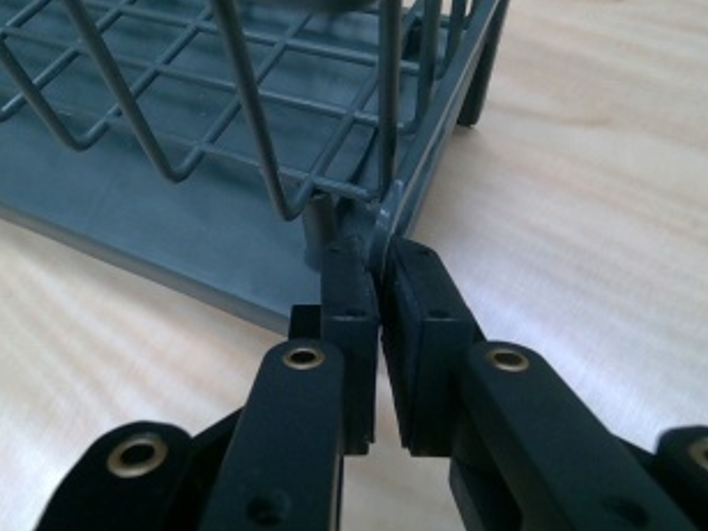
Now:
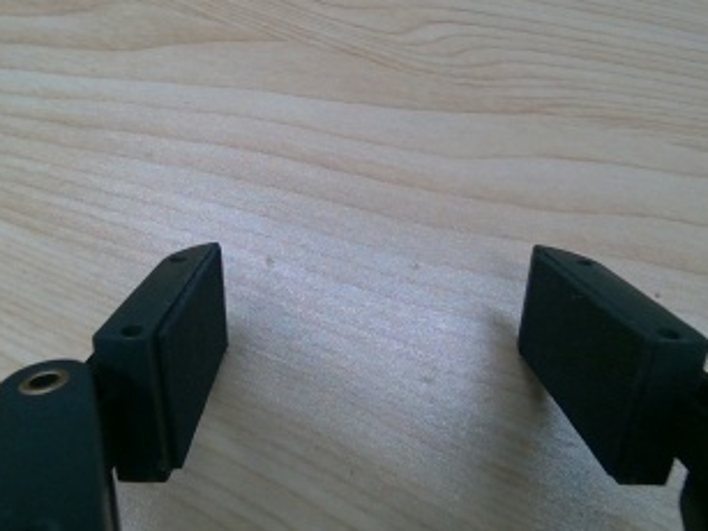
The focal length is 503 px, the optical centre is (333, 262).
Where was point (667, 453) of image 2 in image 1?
on the gripper
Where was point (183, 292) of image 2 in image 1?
on the gripper
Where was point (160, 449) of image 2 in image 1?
on the gripper
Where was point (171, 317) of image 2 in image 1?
on the gripper
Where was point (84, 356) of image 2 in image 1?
on the gripper
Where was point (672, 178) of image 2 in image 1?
out of view
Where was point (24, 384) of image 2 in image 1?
on the gripper
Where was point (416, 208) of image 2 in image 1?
out of view
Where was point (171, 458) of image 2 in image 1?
on the gripper
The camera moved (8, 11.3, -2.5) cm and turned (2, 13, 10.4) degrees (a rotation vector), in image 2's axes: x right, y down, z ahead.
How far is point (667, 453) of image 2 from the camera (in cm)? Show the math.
In image 1: it moves with the camera, so can't triangulate
Depth ≈ 6.6 cm
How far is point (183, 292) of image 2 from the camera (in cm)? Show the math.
In image 1: it moves with the camera, so can't triangulate
Depth ≈ 7.4 cm
